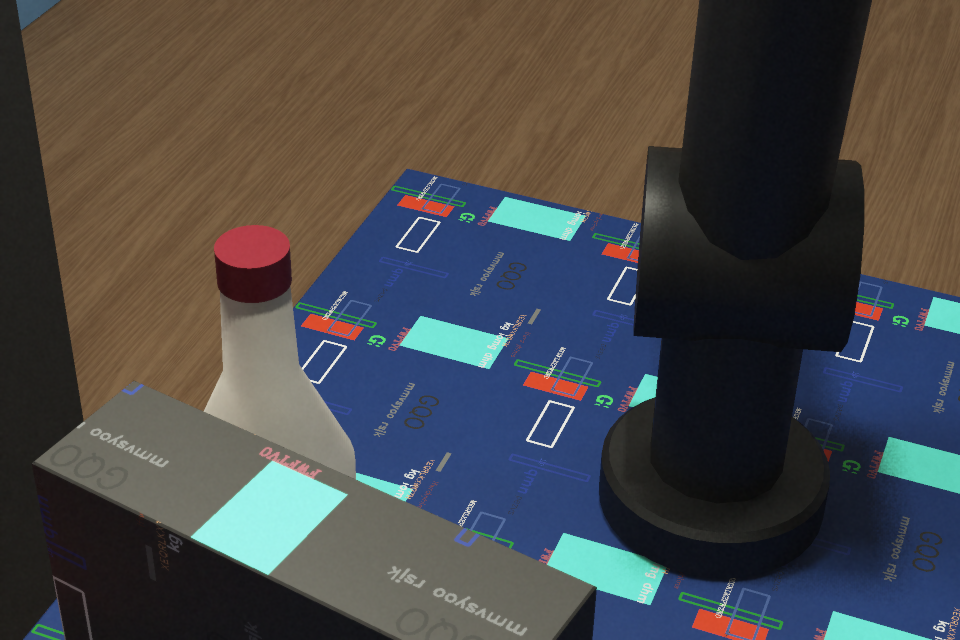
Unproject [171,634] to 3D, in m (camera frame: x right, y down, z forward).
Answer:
(-0.111, 0.113, 0.618)

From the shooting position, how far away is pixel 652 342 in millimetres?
1129

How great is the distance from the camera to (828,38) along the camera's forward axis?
748mm

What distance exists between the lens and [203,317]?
2.163m

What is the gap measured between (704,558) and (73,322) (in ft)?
4.476

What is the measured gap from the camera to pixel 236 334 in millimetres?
695

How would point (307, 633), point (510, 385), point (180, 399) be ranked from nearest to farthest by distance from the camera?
point (307, 633), point (510, 385), point (180, 399)

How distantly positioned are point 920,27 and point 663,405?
2.037 metres

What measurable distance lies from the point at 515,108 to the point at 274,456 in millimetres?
2012

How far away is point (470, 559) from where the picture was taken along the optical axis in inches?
22.57

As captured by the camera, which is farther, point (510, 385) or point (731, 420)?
point (510, 385)

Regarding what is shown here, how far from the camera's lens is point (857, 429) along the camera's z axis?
1063mm

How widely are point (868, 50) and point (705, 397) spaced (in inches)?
77.11

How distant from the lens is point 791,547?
0.958 metres

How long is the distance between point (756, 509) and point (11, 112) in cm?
74.0

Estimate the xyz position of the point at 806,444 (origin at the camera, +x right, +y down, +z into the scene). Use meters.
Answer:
(0.189, 0.072, 0.998)

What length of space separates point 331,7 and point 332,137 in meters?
0.409

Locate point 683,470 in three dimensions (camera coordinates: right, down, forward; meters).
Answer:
(0.113, 0.083, 0.954)

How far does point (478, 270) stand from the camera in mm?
1190

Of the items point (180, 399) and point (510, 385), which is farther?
point (180, 399)

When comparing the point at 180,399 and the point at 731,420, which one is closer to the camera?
the point at 731,420

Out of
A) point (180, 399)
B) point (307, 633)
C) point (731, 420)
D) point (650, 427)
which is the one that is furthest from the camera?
point (180, 399)

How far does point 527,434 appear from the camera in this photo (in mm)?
1054
